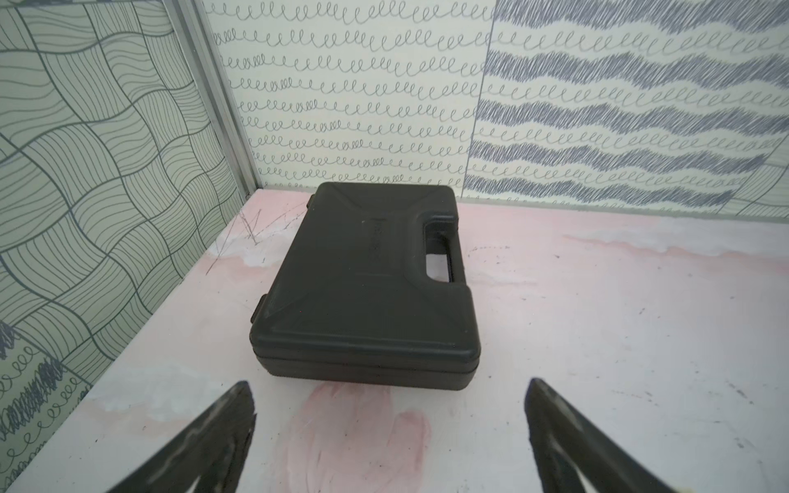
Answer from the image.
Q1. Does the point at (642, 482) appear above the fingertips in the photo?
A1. No

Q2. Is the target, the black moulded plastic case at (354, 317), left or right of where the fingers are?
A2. Left

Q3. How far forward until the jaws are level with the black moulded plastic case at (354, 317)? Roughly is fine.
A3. 11 cm

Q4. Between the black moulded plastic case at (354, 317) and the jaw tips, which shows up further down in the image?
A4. The jaw tips

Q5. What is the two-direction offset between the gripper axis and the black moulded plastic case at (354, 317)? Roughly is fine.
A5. Left 3 cm, down 7 cm

